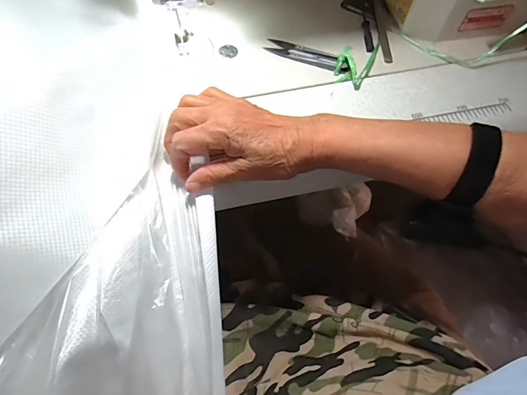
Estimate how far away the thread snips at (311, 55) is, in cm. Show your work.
Opposite edges: (265, 47), (348, 71)
Actual size ≈ 9.7 cm
Apparent size = √((348 - 265)² + (71 - 47)²) = 86 px
Focal length ≈ 360 px
Depth = focal length × actual size / apparent size = 360 × 9.7 / 86 = 40.6 cm
